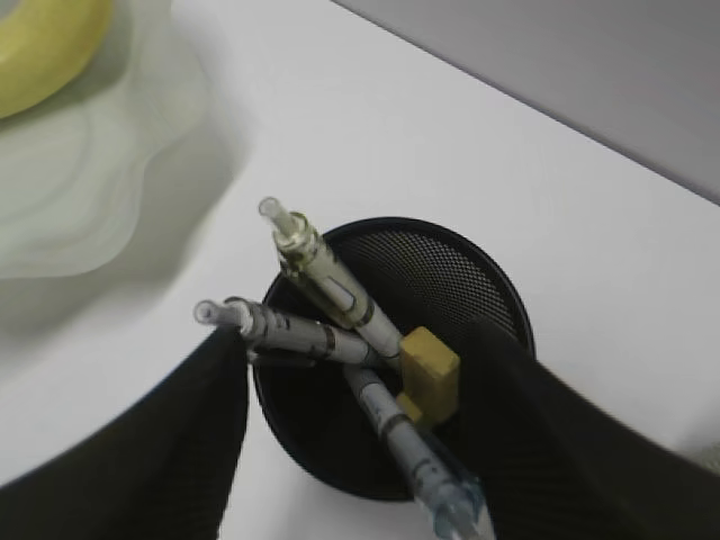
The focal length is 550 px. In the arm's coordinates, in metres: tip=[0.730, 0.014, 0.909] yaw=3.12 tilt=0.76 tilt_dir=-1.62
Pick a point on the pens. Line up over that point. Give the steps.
Pens: at (325, 280)
Going straight down, the gripper lands at: (347, 389)
Offset right in the picture ≈ -0.008 m
Offset up in the picture ≈ 0.028 m
Picture right, in the arm's axes = (cos(yaw), sin(yaw)) = (cos(3.12), sin(3.12)) = (-1.000, 0.022)
Picture up, in the arm's axes = (-sin(yaw), cos(yaw)) = (-0.022, -1.000)
Move = offset right × picture right + offset up × picture up = -0.008 × (-1.000, 0.022) + 0.028 × (-0.022, -1.000) = (0.007, -0.028) m
Target = tip + move = (0.730, 0.014) + (0.007, -0.028) = (0.737, -0.014) m
Length of the move = √(0.007² + (-0.028)²) = 0.029 m
Lined up already (within 0.02 m)? 0.029 ≥ 0.02, so no
